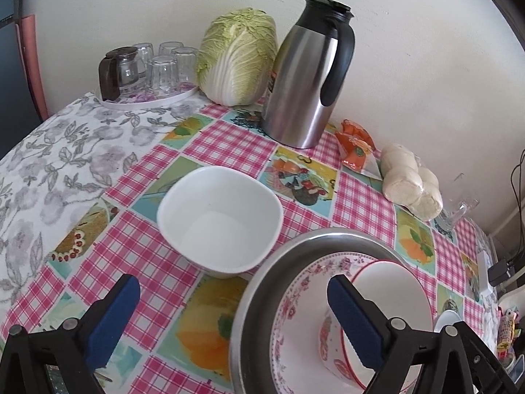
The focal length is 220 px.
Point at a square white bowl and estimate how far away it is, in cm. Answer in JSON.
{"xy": [222, 217], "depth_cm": 27.5}
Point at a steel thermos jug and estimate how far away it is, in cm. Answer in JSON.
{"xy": [306, 75], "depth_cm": 28.7}
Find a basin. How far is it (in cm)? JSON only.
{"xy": [251, 308], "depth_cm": 16.3}
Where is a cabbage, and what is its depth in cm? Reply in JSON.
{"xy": [237, 56], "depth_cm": 32.0}
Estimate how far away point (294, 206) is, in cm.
30.2
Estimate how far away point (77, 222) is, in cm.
24.1
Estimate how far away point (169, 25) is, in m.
0.447
